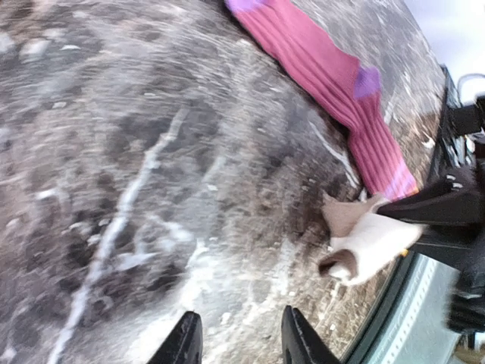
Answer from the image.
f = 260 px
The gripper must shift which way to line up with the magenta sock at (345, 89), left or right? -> right
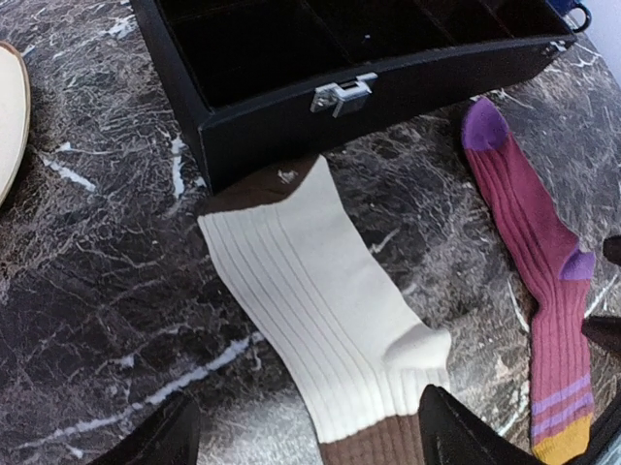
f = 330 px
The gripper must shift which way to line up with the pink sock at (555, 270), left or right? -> right
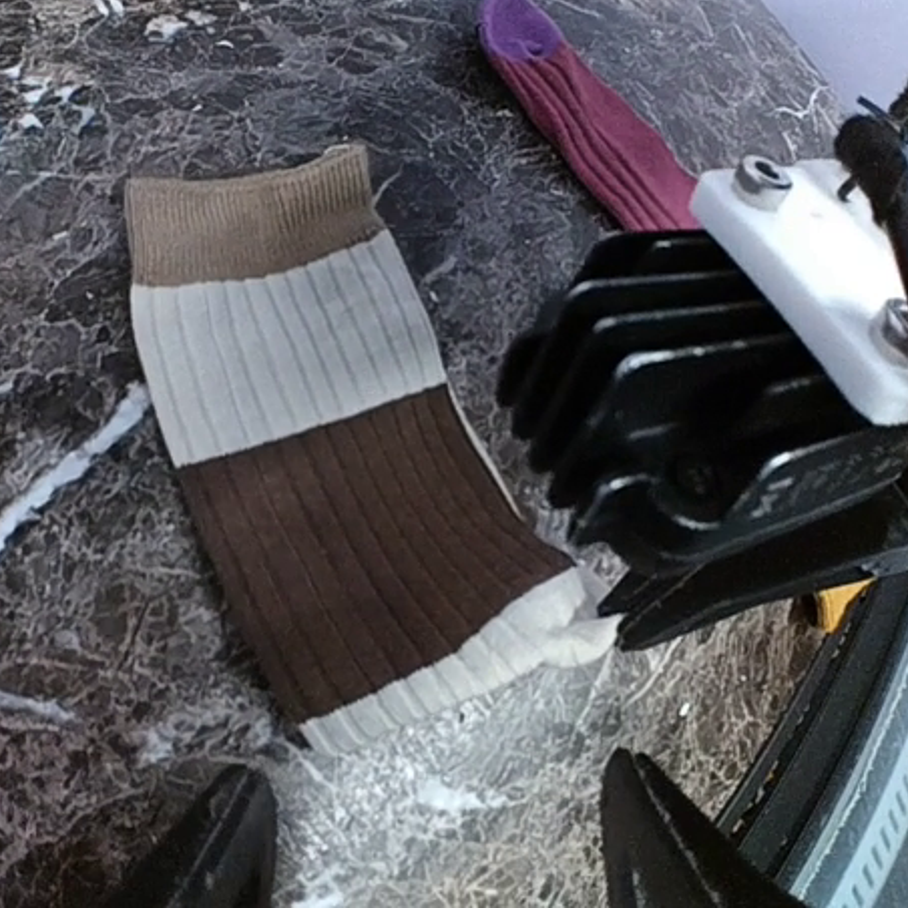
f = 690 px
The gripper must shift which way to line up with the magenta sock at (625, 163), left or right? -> right
